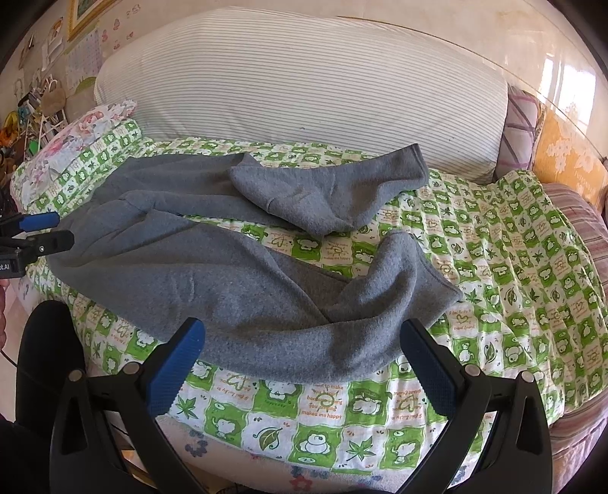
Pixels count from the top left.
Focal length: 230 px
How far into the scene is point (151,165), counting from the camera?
approximately 17.3 inches
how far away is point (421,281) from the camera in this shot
approximately 10.0 inches
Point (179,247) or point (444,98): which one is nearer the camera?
point (179,247)
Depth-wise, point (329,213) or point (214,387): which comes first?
point (214,387)
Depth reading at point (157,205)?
approximately 13.8 inches
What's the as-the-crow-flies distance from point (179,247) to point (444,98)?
approximately 25.5 inches
